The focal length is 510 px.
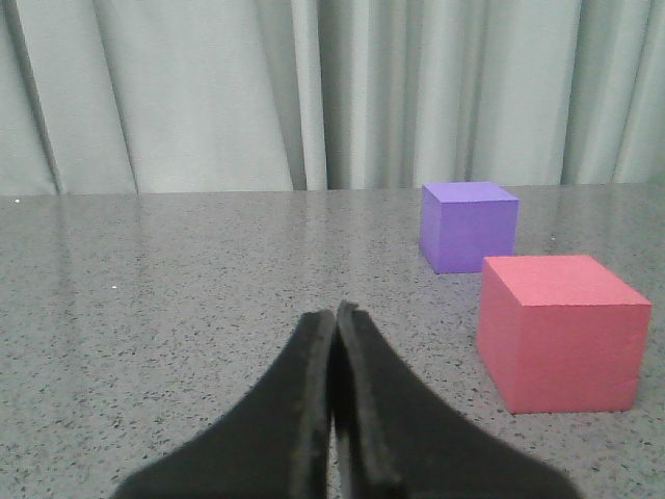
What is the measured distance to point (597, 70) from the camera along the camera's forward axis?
0.640 metres

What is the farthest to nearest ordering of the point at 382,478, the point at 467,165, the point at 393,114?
the point at 467,165
the point at 393,114
the point at 382,478

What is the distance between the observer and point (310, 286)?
0.387 m

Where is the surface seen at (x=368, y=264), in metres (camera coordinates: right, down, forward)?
(0.029, 0.032, 0.426)

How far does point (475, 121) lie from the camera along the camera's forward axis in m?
0.678

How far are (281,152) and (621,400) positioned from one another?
1.585ft

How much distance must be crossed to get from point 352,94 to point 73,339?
42.5 cm

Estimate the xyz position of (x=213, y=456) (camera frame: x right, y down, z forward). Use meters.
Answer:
(-0.015, 0.028, 0.062)

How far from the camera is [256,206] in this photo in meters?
0.591

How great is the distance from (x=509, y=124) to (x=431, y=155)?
107 millimetres

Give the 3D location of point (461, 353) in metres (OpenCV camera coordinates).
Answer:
(0.075, 0.074, 0.299)

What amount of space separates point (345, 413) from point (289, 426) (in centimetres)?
2.5

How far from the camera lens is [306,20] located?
1.899ft

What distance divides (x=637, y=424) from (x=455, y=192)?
0.215m

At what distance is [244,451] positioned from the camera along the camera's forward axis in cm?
6.4

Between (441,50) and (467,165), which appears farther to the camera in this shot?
(467,165)

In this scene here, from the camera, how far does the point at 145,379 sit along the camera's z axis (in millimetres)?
279

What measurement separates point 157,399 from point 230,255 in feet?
0.649

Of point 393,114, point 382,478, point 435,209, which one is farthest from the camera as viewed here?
point 393,114

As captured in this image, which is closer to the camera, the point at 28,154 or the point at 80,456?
the point at 80,456

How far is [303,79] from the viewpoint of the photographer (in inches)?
23.85

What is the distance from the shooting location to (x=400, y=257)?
44.0 cm

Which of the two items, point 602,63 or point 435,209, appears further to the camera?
point 602,63
